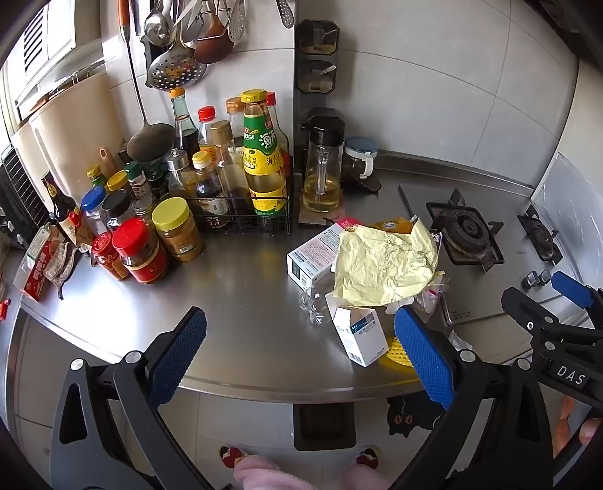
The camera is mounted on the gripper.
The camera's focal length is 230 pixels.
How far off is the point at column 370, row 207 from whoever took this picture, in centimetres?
52.6

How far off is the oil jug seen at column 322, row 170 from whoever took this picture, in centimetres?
41.2

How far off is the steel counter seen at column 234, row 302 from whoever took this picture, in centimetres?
36.6

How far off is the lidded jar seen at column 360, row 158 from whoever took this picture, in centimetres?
51.7

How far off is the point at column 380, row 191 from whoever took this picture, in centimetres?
56.7

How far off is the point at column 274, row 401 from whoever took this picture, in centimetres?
26.8

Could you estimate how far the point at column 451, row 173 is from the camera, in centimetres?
62.8

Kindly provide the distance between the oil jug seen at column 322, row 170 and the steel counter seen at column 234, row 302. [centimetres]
28.1

